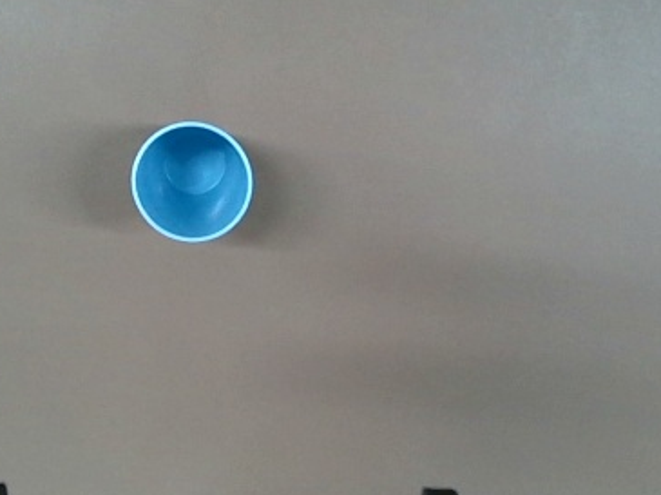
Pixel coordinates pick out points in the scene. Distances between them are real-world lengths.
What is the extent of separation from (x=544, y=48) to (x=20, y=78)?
40.5 centimetres

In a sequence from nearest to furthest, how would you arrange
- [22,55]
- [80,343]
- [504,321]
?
[22,55] < [80,343] < [504,321]

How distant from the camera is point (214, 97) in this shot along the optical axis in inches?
21.13

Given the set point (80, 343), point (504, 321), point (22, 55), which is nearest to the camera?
point (22, 55)

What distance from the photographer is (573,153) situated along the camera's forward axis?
1.924ft

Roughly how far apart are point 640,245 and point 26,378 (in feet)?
1.735

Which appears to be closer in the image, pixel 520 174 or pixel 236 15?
pixel 236 15

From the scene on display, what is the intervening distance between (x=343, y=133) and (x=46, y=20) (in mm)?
241

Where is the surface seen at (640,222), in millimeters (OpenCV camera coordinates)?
(257, -21, 608)

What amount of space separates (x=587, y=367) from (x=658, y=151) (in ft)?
0.630

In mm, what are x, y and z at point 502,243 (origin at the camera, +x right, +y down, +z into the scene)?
(141, -3, 597)

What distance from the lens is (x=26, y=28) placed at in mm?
505

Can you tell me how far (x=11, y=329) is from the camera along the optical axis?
0.556 m

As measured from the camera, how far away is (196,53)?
52.7 centimetres

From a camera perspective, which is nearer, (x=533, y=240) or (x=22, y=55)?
(x=22, y=55)

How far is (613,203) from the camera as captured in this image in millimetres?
602

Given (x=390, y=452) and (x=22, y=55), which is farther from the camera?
(x=390, y=452)

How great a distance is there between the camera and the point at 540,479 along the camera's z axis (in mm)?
654

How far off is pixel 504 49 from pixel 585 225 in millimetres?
162

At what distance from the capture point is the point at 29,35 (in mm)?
506

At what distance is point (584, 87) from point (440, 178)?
13.3cm

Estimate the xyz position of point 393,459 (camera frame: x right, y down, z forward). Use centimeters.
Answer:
(5.5, 18.9, 63.0)

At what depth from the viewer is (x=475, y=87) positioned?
56.3cm
